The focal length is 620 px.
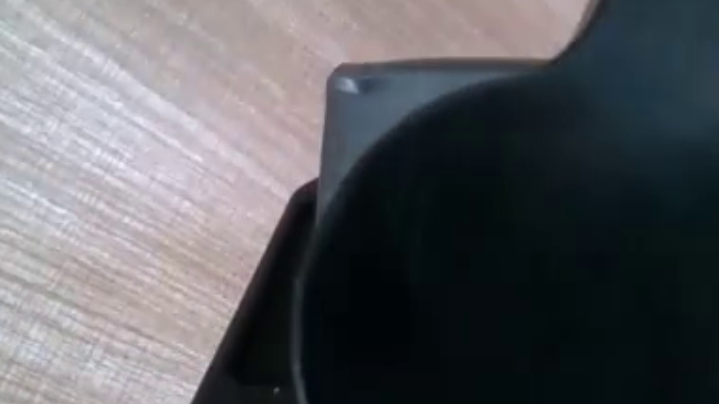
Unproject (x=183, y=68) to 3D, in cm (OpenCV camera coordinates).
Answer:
(-5.8, -4.4, 20.8)

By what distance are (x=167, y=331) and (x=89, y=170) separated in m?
0.06

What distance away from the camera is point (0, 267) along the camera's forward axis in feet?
0.57

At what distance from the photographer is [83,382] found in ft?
0.60

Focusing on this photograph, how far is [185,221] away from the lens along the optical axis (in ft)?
0.67

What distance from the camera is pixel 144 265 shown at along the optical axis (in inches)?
7.70

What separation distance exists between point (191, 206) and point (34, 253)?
0.05 m

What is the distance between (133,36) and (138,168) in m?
0.04

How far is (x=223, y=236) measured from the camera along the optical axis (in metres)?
0.21

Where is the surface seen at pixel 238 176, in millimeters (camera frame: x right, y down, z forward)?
(-41, -9, 216)

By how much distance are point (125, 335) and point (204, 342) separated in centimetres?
2.5

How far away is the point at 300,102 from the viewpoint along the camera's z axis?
23.0 cm

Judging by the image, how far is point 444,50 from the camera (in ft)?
0.88

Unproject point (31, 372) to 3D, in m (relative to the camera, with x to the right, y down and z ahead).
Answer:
(-0.093, 0.049, 0.176)

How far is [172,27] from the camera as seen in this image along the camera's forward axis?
0.21 metres

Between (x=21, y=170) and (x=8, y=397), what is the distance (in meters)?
0.06

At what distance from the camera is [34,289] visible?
0.18m
